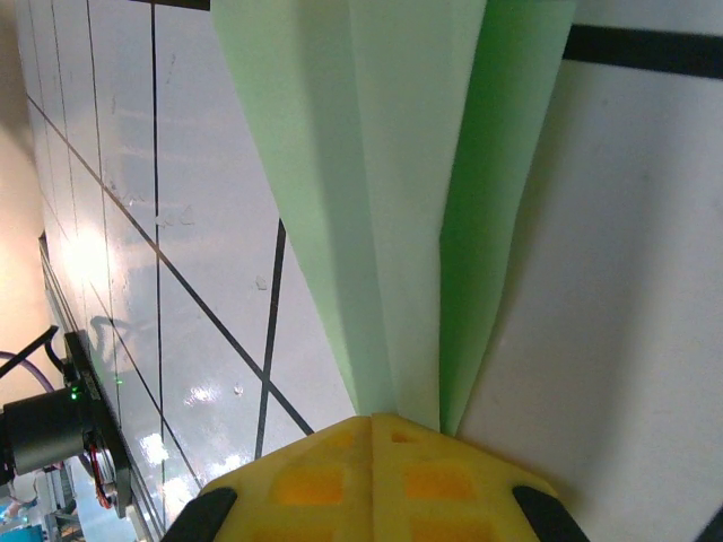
Prompt: quick check: the spot at (18, 259) or the spot at (508, 469) closer to cam?
Response: the spot at (508, 469)

Prompt: Work out how far the spot at (98, 268) is from the camera's viewpoint. No need to be exact.
Response: about 12 inches

Prompt: how about the spot at (254, 381), is it farther than 9.6 inches from the camera
Yes or no?
Response: no

